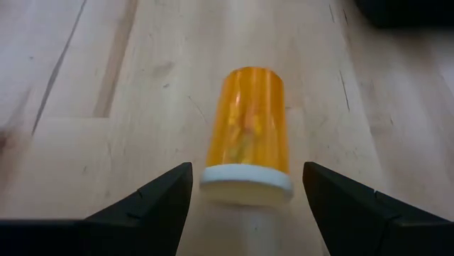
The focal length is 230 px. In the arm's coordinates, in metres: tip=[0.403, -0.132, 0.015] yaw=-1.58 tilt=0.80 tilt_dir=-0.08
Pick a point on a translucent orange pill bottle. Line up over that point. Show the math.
Translucent orange pill bottle: at (245, 177)
Where the gripper would land: (250, 170)
Offset right in the image ≈ -0.004 m
Offset up in the image ≈ -0.007 m
Image right, in the arm's axes = (cos(yaw), sin(yaw)) = (cos(-1.58), sin(-1.58)) = (-0.009, -1.000)
Image up, in the arm's axes = (-sin(yaw), cos(yaw)) = (1.000, -0.009)
Move = offset right × image right + offset up × image up = -0.004 × (-0.009, -1.000) + (-0.007) × (1.000, -0.009) = (-0.007, 0.004) m
Goal = tip + move = (0.403, -0.132) + (-0.007, 0.004) = (0.396, -0.128) m
Length of the move = √((-0.007)² + 0.004²) = 0.008 m
Lined up before moving (within 0.02 m)? 0.008 < 0.02, so yes
